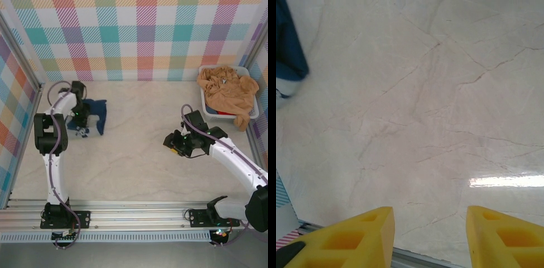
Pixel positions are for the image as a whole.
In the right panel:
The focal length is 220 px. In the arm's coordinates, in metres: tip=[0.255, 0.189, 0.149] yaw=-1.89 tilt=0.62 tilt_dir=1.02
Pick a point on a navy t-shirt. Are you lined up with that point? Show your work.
Navy t-shirt: pixel (281, 51)
Going straight down, the gripper lands at: (515, 132)
Gap right in the picture ≈ -0.370 m
Gap up in the picture ≈ 0.083 m
Picture right, in the arm's axes = (cos(yaw), sin(yaw)) = (cos(-1.89), sin(-1.89)) = (-0.314, -0.949)
Picture up, in the arm's axes = (-sin(yaw), cos(yaw)) = (0.949, -0.314)
Move = gap right × picture right + gap up × picture up = -0.370 × (-0.314, -0.949) + 0.083 × (0.949, -0.314) = (0.195, 0.325) m
Target = tip + move = (0.255, 0.189) + (0.195, 0.325) = (0.450, 0.514) m
Length of the move = √(0.195² + 0.325²) = 0.379 m
Lined up (within 0.02 m)? 0.379 ≥ 0.02, so no
